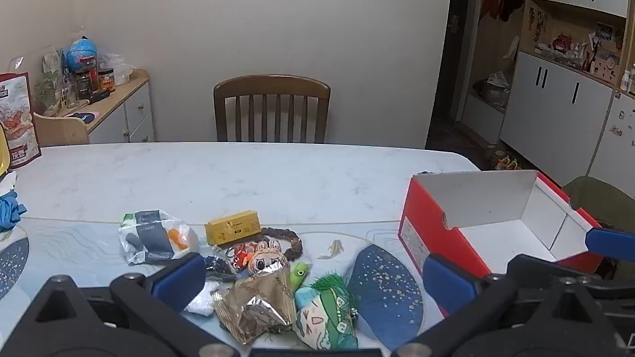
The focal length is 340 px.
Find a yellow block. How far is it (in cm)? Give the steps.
Pixel: (234, 227)
Edge pixels: (206, 235), (258, 220)
Size in the image = sqrt((258 - 206)^2 + (235 - 220)^2) = 54 px
Real size: about 7.7 cm
Distance from the camera = focal length * real size / size in the image = 340 * 7.7 / 54 = 48.5 cm
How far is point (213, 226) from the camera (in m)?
0.441
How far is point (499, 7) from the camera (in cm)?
251.9
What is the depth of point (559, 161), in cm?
187.6
